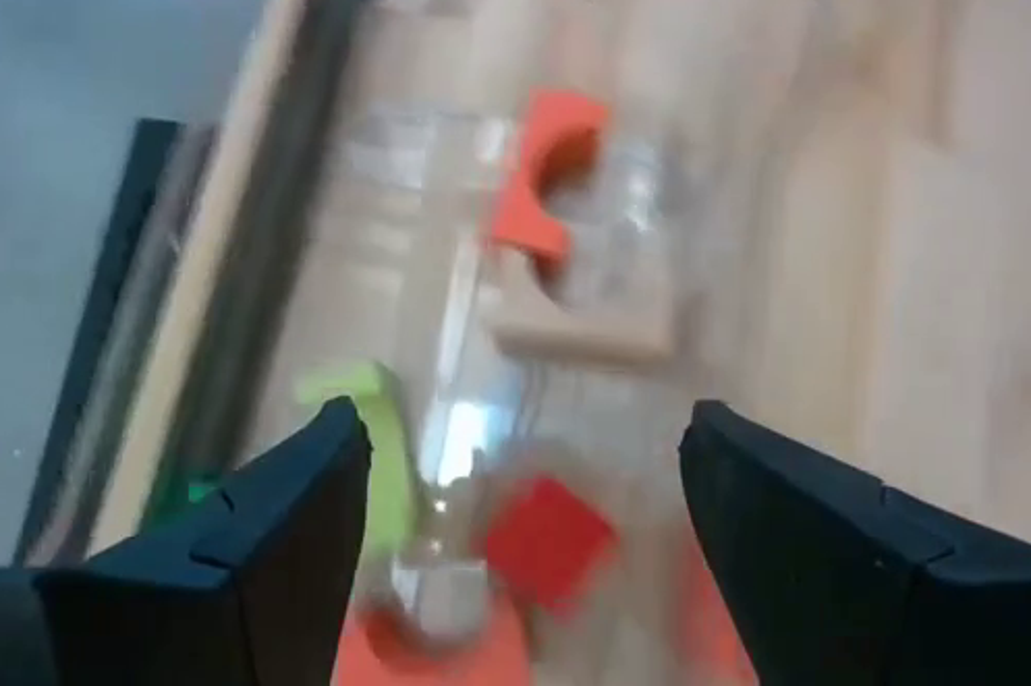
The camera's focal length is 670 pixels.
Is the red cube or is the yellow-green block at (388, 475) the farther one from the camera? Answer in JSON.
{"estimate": "yellow-green block"}

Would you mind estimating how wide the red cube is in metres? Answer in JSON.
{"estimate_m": 0.029}

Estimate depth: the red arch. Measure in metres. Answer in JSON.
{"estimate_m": 0.240}

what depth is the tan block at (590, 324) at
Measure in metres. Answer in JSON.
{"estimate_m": 0.221}

